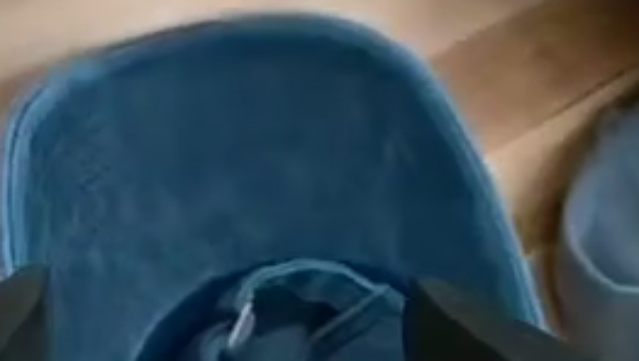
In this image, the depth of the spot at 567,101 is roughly 35.1 centimetres.
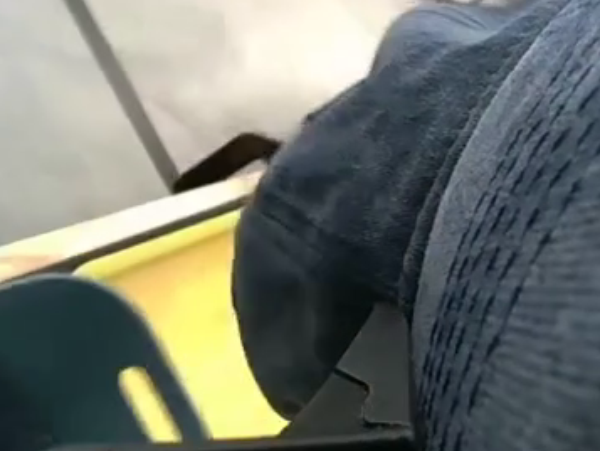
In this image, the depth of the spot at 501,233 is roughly 7.0 centimetres.
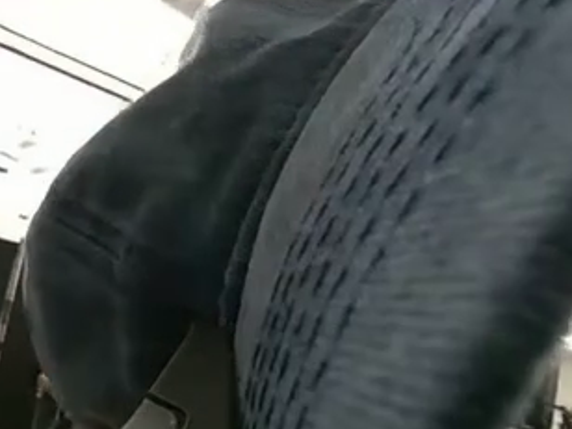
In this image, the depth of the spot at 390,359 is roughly 6.4 centimetres.
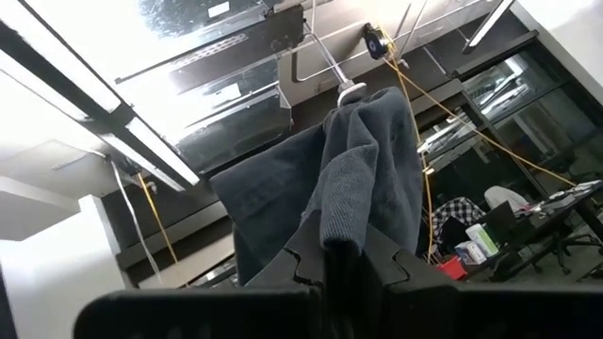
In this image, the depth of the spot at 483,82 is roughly 458.7 centimetres.
